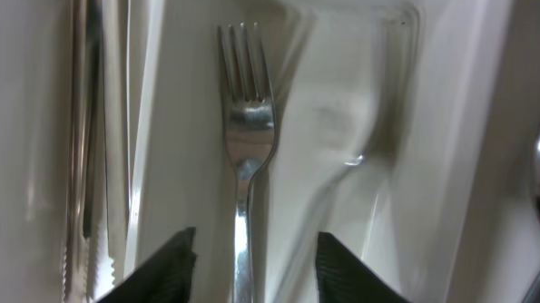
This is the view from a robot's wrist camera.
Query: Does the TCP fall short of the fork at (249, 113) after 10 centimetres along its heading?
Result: No
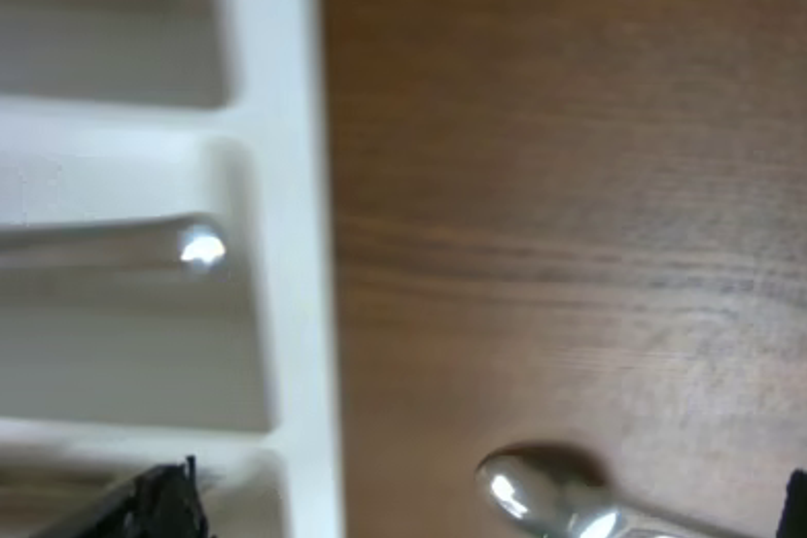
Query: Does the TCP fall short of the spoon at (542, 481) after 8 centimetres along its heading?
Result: Yes
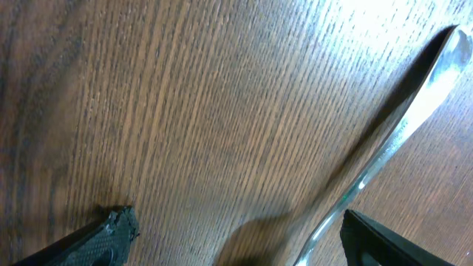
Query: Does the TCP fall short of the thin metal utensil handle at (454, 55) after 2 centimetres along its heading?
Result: Yes
